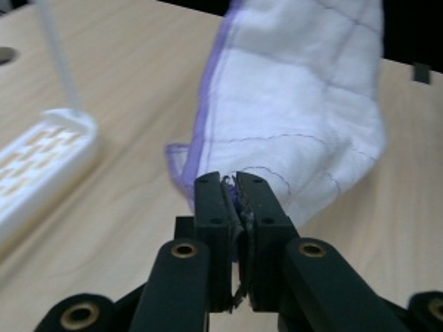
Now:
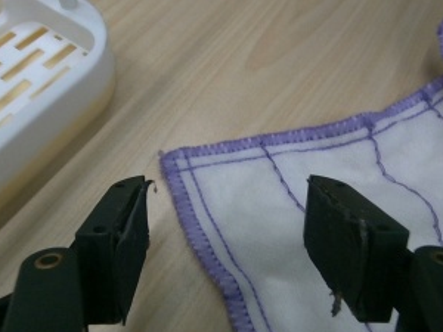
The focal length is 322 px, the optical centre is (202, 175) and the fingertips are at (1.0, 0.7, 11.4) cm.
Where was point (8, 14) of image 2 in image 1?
[44, 122]
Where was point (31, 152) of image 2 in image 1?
[60, 184]
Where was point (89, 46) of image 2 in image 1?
[87, 133]
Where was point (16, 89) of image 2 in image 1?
[50, 157]
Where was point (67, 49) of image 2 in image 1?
[75, 136]
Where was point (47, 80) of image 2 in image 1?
[66, 151]
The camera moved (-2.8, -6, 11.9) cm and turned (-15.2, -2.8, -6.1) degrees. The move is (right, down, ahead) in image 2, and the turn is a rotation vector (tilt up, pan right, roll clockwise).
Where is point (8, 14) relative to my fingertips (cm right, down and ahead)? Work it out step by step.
Same point in image 1: (44, 122)
Lens distortion: small
With the camera's turn undone = (44, 122) rotated by (15.2, 2.8, 6.1) degrees = (62, 13)
Disparity in x = 62 − 8 = 54 px
Pixels from centre = 62 − 202 = -140 px
Depth = (focal length × move right − pixels from centre × move ahead) / disparity = (322 × (-2.8) − (-140) × 11.9) / 54 = (-901.6 − (-1666)) / 54 = 764.4 / 54 = 14.2 cm
Right of the camera ≈ -8.7 cm
Down from the camera ≈ -7.2 cm
Offset = (right, down, depth) − fingertips = (-8.7, -7.2, 14.2) − (1.0, 0.7, 11.4) = (-9.7, -7.9, 2.8) cm
Between the fingers? no
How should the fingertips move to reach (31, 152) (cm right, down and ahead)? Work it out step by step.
Same point in image 1: (60, 184)
Lens distortion: small
With the camera's turn undone = (60, 184) rotated by (15.2, 2.8, 6.1) degrees = (78, 83)
Disparity in y = 83 − 152 = -69 px
Pixels from centre = 83 − 175 = -92 px
Depth = (focal length × move down − pixels from centre × move ahead) / disparity = (322 × (-6) − (-92) × 11.9) / (-69) = (-1932 − (-1094.8)) / (-69) = -837.2 / (-69) = 12.1 cm
Right of the camera = (x − centre x) × depth / focal length = (31 − 202) × 12.1 / 322 = -6.4 cm
Down from the camera = (y − centre y) × depth / focal length = (152 − 175) × 12.1 / 322 = -0.9 cm
Offset = (right, down, depth) − fingertips = (-6.4, -0.9, 12.1) − (1.0, 0.7, 11.4) = (-7.4, -1.6, 0.7) cm
Between the fingers? no
